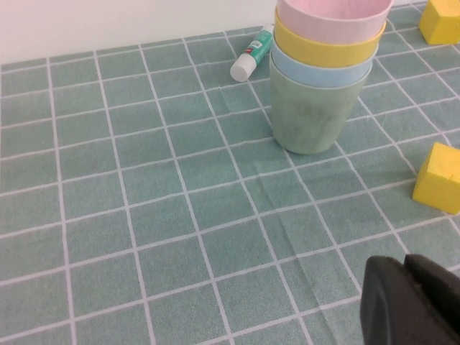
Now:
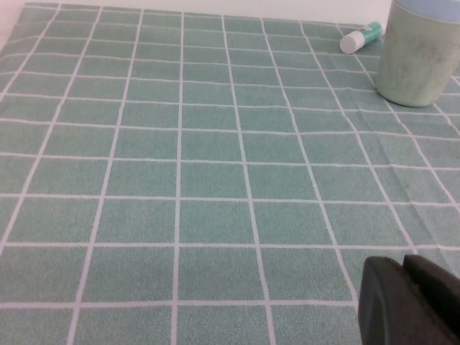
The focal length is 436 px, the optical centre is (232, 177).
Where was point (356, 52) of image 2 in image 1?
[249, 78]
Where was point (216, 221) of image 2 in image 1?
out of view
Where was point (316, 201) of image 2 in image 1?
[226, 337]
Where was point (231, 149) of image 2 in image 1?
[128, 281]
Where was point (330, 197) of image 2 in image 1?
[239, 325]
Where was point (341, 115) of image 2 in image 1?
[241, 188]
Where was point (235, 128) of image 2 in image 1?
[129, 244]
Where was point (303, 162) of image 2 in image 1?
[208, 277]
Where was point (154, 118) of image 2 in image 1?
[35, 258]
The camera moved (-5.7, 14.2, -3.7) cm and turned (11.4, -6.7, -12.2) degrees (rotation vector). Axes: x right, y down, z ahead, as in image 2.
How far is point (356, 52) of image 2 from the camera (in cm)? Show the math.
Same point in image 1: (249, 78)
Lens distortion: small
Without the rotation = (249, 78) rotated by (-11.4, 6.7, 12.2) degrees = (311, 176)
Shift in y = 176 - 52 = 124 px
Pixels from centre = 176 - 177 = -1 px
Depth = (focal length · move down - pixels from centre · move ahead) / shift = (436 · 14.2 - (-1) · (-3.7)) / 124 = (6191.2 - 3.7) / 124 = 6187.5 / 124 = 49.9 cm
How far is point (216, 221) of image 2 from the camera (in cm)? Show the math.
Same point in image 1: out of view, so can't triangulate
Depth ≈ 27.3 cm
